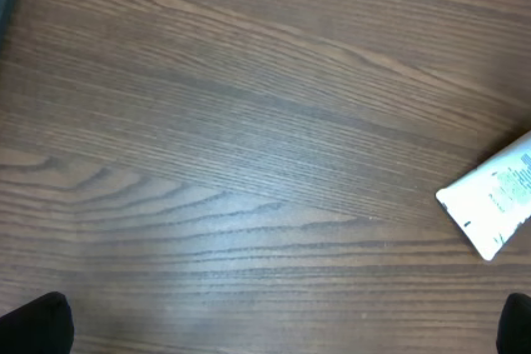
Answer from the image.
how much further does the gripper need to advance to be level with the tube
Roughly 25.0 cm.
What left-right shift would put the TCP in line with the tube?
Right 19.7 cm.
